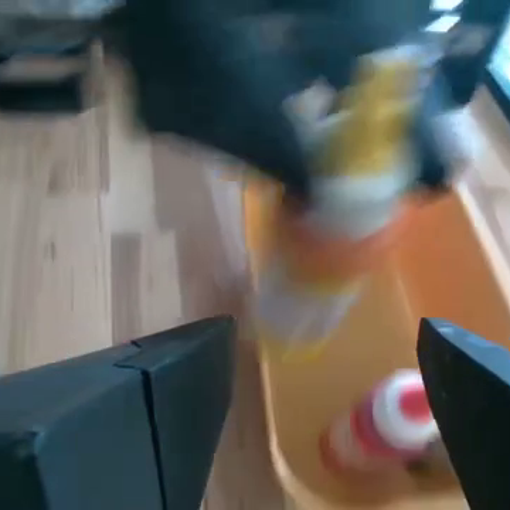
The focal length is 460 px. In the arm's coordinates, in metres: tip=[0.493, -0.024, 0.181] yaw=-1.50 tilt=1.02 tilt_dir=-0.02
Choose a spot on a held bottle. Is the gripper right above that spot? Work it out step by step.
Held bottle: at (360, 128)
Going straight down, the gripper lands at: (259, 489)
Gap right in the picture ≈ -0.001 m
Gap up in the picture ≈ 0.028 m
Picture right, in the arm's axes = (cos(yaw), sin(yaw)) = (cos(-1.50), sin(-1.50)) = (0.071, -0.997)
Picture up, in the arm's axes = (-sin(yaw), cos(yaw)) = (0.997, 0.071)
Move = gap right × picture right + gap up × picture up = -0.001 × (0.071, -0.997) + 0.028 × (0.997, 0.071) = (0.028, 0.003) m
Target = tip + move = (0.493, -0.024) + (0.028, 0.003) = (0.521, -0.021) m
Distance to move = √(0.028² + 0.003²) = 0.028 m
Lined up (within 0.02 m)? 0.028 ≥ 0.02, so no
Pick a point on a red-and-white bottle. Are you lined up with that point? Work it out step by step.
Red-and-white bottle: at (395, 411)
Going straight down, the gripper lands at: (259, 489)
Gap right in the picture ≈ 0.048 m
Gap up in the picture ≈ 0.015 m
Picture right, in the arm's axes = (cos(yaw), sin(yaw)) = (cos(-1.50), sin(-1.50)) = (0.071, -0.997)
Picture up, in the arm's axes = (-sin(yaw), cos(yaw)) = (0.997, 0.071)
Move = gap right × picture right + gap up × picture up = 0.048 × (0.071, -0.997) + 0.015 × (0.997, 0.071) = (0.018, -0.047) m
Target = tip + move = (0.493, -0.024) + (0.018, -0.047) = (0.511, -0.071) m
Distance to move = √(0.018² + (-0.047)²) = 0.050 m
Lined up (within 0.02 m)? 0.050 ≥ 0.02, so no
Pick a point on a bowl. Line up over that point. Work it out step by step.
Bowl: at (452, 284)
Going straight down, the gripper lands at: (259, 489)
Gap right in the picture ≈ 0.121 m
Gap up in the picture ≈ 0.122 m
Picture right, in the arm's axes = (cos(yaw), sin(yaw)) = (cos(-1.50), sin(-1.50)) = (0.071, -0.997)
Picture up, in the arm's axes = (-sin(yaw), cos(yaw)) = (0.997, 0.071)
Move = gap right × picture right + gap up × picture up = 0.121 × (0.071, -0.997) + 0.122 × (0.997, 0.071) = (0.130, -0.112) m
Target = tip + move = (0.493, -0.024) + (0.130, -0.112) = (0.623, -0.136) m
Distance to move = √(0.130² + (-0.112)²) = 0.172 m
Lined up to begin with (within 0.02 m)? 0.172 ≥ 0.02, so no
